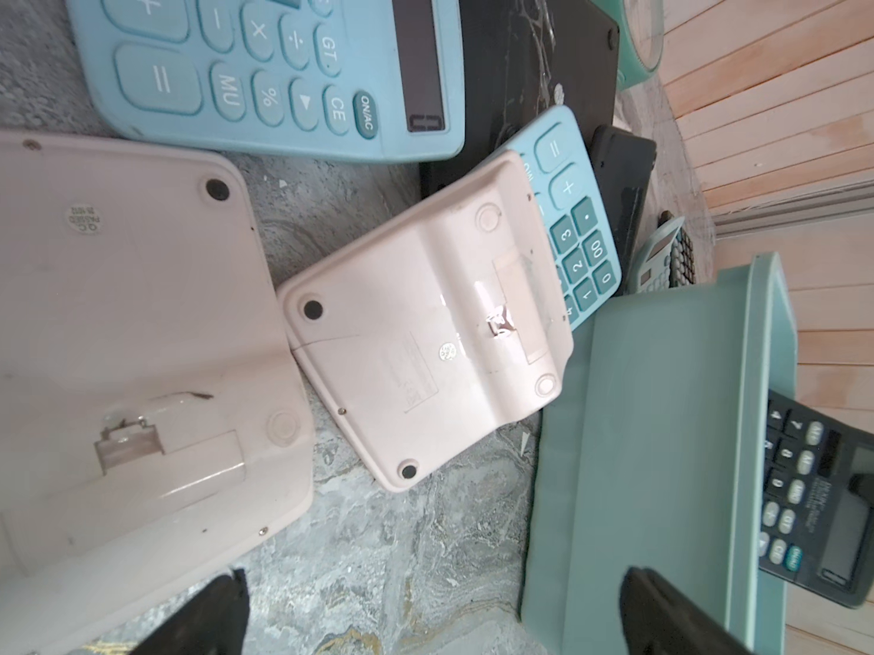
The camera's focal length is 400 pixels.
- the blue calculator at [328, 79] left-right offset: Left 4.3cm
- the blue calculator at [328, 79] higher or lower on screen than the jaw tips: Higher
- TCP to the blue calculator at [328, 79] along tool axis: 13.1cm
